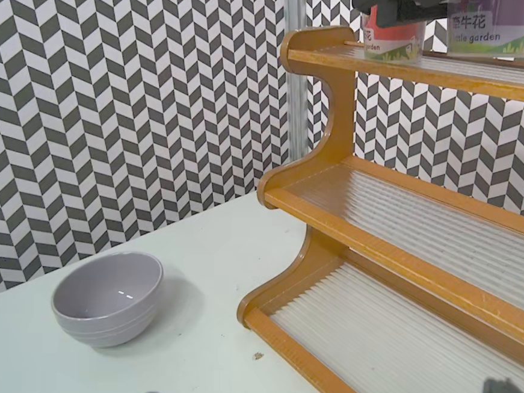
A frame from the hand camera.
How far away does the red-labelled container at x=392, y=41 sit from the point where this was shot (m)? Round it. 0.32 metres
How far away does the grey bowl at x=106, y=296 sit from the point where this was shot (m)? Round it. 0.51 metres
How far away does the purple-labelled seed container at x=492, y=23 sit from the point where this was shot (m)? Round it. 0.24 metres
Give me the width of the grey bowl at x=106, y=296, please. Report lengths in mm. 125 millimetres
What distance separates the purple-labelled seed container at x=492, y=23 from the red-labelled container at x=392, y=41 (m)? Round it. 0.09 metres
